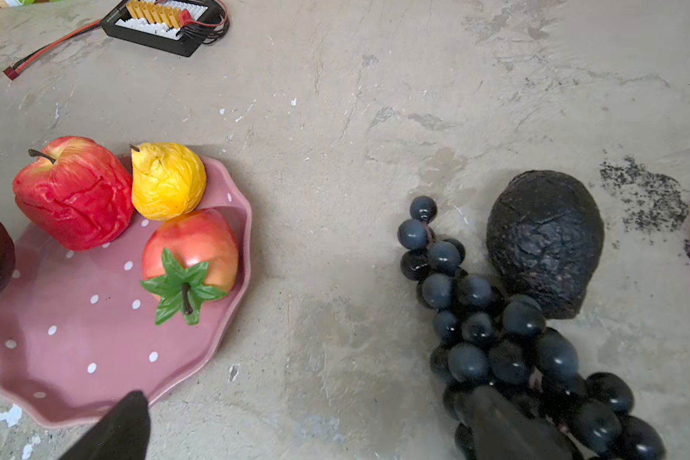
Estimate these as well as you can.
Operator: If the rough dark avocado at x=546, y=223 tows the red apple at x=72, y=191 behind it, which way is the pair heading in the image, right or left? Return JSON.
Robot: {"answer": "right"}
Operator: A vertical line starts at the photo's centre and slides sideways. To reach a side edge without ever crossing the red apple, which way should it slide, right or left? Return JSON.
Robot: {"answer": "right"}
Operator: Would rotating the camera to the right push the dark purple fruit at x=637, y=446 further from the centre of view? Return JSON.
Robot: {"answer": "no"}
Operator: Does dragging the rough dark avocado rightward take it away from the middle of the image? Return JSON.
Robot: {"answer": "yes"}
Operator: If detections are sorted by top-left-origin y in descending order, which comes first, the red apple or the dark purple fruit at x=637, y=446? Return JSON.
Robot: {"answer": "the dark purple fruit"}
